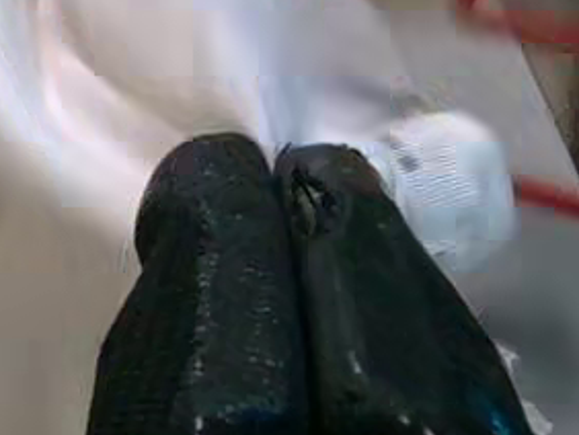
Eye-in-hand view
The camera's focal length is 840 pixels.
**How long would a straight line from the surface at x=130, y=68 to the surface at x=313, y=253 be in centimeters? A rough figure will do. Digits only.**
6

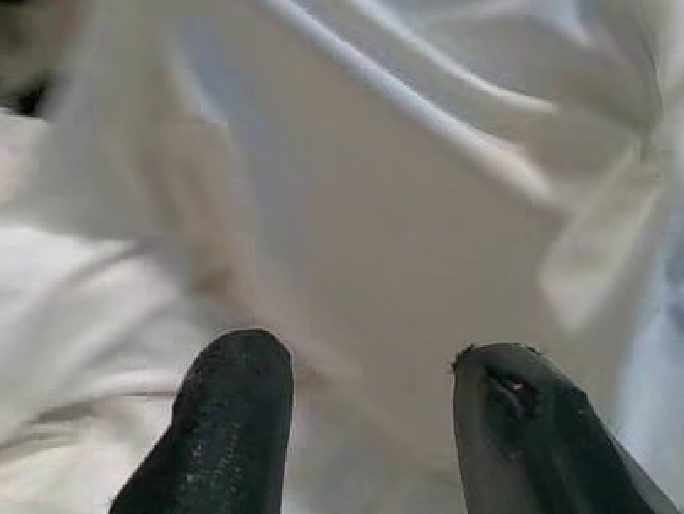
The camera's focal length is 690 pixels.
**How long would a straight line from the surface at x=76, y=355 to the surface at x=279, y=376 be in centimeters? A rough figure will do. Digits only.**
25

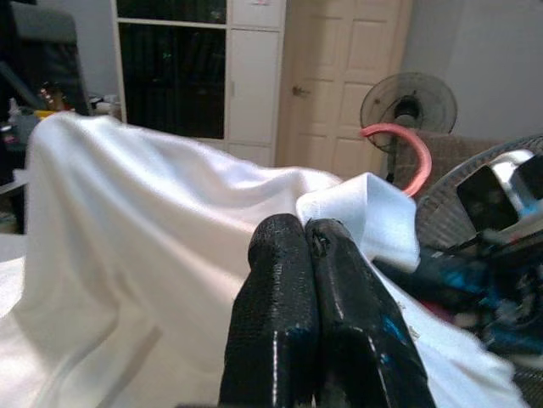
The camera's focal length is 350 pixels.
**How long would a straight line from the surface at x=287, y=236 to the surface at x=103, y=160 be in centimeters? A rough figure will do. Digits only.**
16

